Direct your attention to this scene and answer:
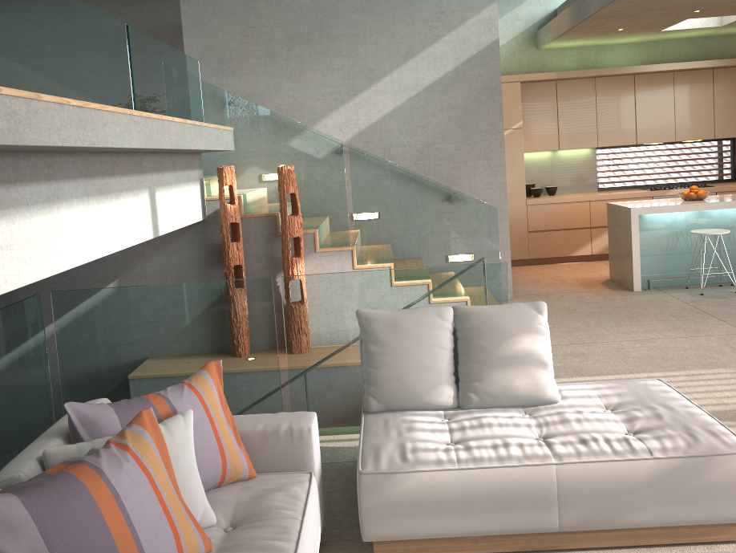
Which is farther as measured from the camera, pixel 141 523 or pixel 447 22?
pixel 447 22

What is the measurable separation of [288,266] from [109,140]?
9.41ft

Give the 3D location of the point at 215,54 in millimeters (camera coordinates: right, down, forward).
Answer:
(-1613, -2333, 7296)

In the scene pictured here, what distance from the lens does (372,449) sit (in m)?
3.09

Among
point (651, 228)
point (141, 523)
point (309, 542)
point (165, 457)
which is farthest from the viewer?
point (651, 228)

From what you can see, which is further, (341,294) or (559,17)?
(559,17)

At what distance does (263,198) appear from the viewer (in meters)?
6.22

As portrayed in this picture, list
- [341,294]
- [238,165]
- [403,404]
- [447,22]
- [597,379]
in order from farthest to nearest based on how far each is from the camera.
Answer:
[447,22] > [238,165] > [597,379] > [341,294] > [403,404]

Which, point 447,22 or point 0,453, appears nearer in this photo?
point 0,453

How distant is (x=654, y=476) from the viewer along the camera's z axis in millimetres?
2871

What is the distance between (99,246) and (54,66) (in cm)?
103

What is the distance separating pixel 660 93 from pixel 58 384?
815 centimetres

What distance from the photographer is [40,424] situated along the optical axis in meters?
4.15

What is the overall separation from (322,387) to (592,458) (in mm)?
1819

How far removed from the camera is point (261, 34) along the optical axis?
725cm

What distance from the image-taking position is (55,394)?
255 inches

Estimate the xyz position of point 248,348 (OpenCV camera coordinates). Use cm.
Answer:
(-71, 43, 426)

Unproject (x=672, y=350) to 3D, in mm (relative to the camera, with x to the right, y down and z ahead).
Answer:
(2331, 560, 5530)

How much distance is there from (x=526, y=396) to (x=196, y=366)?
1.96 m

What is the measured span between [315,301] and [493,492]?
1.69 m

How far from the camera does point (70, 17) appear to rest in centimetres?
336

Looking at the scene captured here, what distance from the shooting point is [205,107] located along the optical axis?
6095 mm

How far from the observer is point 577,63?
9802 millimetres
